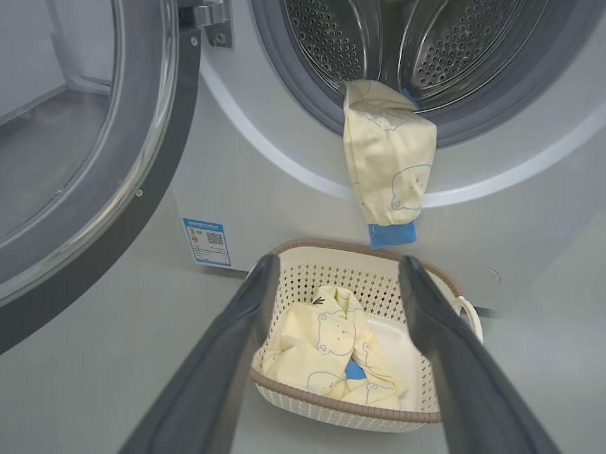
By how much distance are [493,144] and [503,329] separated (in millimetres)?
369

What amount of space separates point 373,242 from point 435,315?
14.09 inches

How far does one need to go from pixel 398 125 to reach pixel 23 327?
39.8 centimetres

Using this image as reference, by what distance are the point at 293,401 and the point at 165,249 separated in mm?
409

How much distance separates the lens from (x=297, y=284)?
0.529 m

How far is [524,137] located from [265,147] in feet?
1.036

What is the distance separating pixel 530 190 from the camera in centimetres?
35.4

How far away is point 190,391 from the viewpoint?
0.064m

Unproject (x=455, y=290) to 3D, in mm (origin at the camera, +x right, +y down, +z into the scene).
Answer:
(215, 90, 418)

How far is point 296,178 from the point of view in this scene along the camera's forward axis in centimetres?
41.6

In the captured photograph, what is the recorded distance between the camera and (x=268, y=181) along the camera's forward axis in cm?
42.7

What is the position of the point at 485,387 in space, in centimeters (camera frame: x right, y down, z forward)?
(3.6, 3.2, 5.8)

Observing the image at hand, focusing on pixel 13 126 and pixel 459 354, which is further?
pixel 13 126

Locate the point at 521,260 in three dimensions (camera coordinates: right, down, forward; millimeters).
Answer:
(332, 52, 437)

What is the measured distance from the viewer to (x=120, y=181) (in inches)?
8.02

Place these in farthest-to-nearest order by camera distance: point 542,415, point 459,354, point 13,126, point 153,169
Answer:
point 542,415, point 153,169, point 13,126, point 459,354

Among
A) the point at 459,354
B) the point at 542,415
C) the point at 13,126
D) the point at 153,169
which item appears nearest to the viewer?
the point at 459,354

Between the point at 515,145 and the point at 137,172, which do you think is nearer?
the point at 137,172

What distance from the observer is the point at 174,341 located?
0.511 m

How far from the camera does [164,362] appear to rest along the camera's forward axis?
48.6 cm

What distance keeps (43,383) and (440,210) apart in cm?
59.9

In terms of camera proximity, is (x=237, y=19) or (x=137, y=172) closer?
(x=137, y=172)

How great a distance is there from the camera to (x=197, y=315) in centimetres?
54.5
